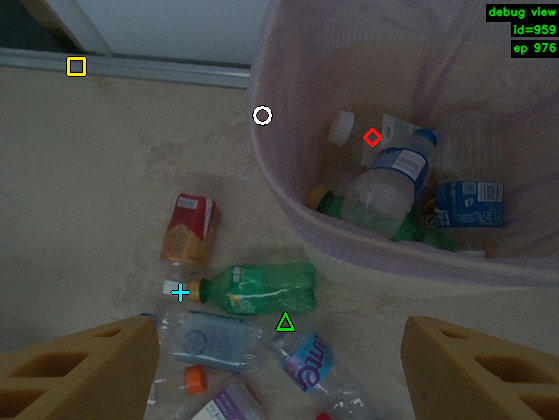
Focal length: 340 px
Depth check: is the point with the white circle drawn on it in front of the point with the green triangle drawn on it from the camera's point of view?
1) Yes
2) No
1
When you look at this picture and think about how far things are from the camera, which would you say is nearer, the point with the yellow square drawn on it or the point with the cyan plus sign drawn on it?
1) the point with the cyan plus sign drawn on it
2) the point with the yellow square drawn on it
1
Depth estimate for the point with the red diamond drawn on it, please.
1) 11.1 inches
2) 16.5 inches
2
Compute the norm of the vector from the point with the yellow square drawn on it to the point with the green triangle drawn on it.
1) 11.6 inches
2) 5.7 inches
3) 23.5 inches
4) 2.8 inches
3
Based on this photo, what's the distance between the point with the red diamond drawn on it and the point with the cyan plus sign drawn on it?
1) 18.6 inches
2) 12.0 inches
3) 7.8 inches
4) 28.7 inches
2
